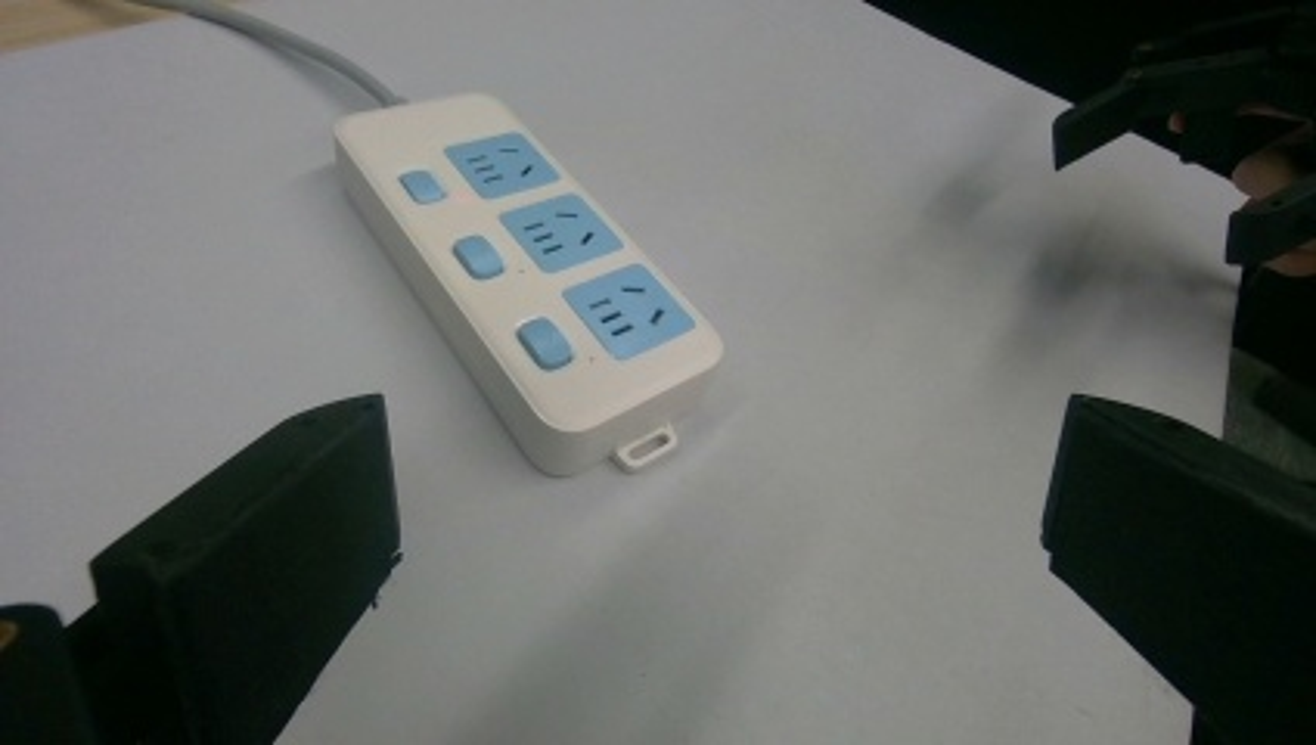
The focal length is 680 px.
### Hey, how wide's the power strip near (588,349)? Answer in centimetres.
7.3 centimetres

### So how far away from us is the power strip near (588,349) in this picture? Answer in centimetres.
21.3 centimetres

